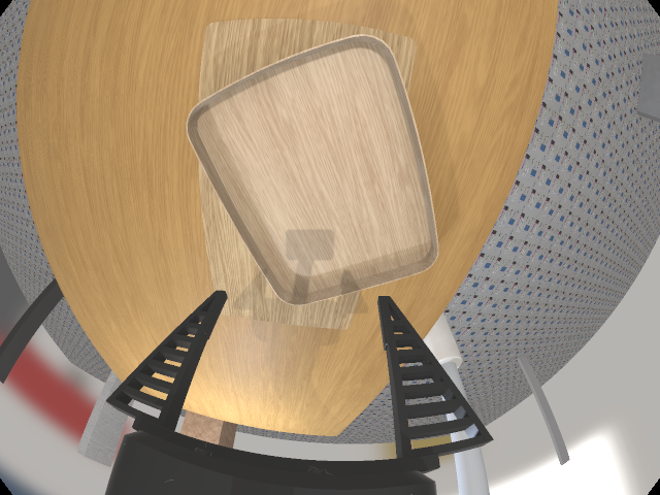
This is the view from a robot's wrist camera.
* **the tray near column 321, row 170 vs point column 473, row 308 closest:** tray near column 321, row 170
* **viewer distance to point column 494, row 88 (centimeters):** 21.8
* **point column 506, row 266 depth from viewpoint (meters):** 1.352
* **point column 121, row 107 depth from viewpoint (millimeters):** 220
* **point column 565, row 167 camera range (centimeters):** 97.1
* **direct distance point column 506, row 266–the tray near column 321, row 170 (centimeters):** 159.7
